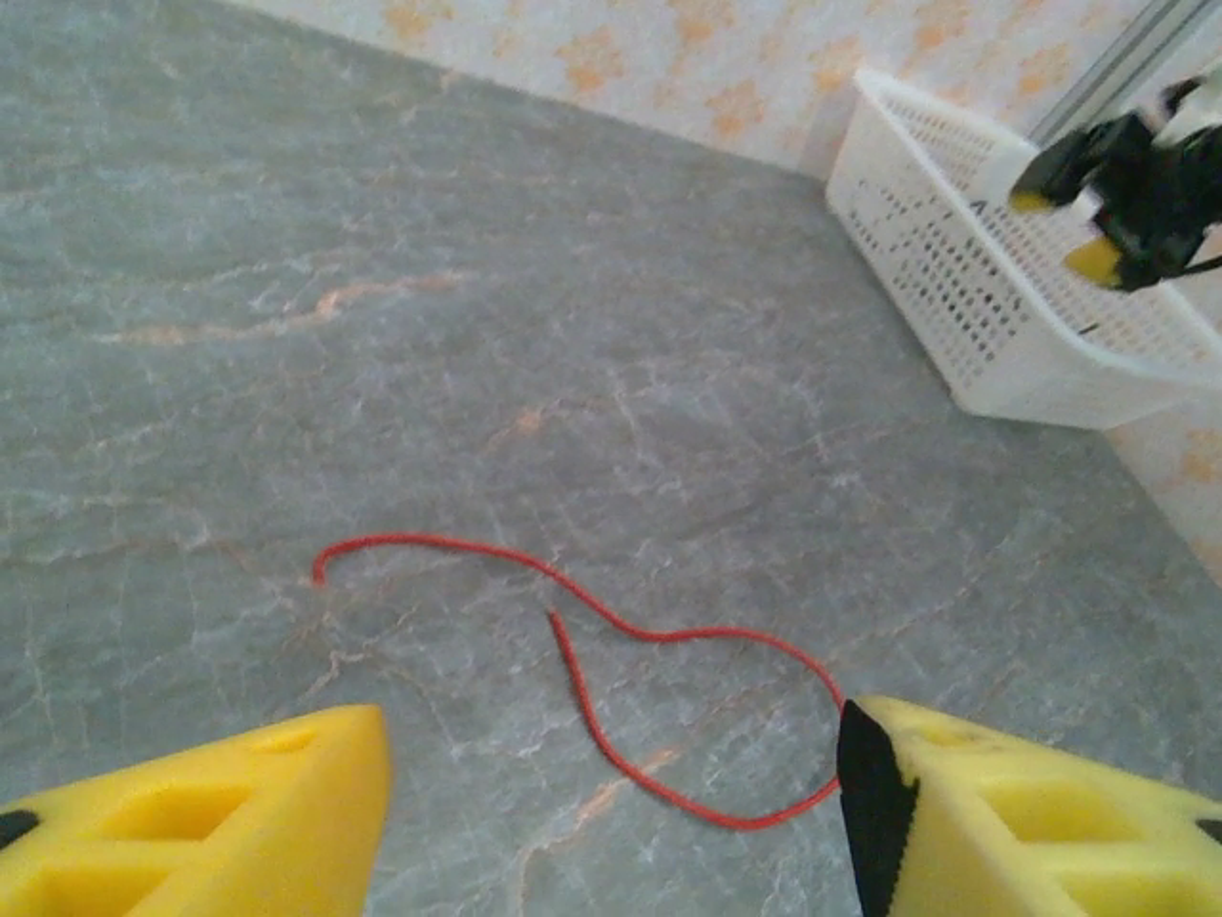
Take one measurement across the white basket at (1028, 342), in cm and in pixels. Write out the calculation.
Real size ≈ 33.0 cm
Edge pixels: (850, 129), (1136, 416)
Size in the image = √((1136 − 850)² + (416 − 129)²) = 405 px
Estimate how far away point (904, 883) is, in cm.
7.4
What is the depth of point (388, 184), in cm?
44.3
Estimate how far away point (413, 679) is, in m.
0.273
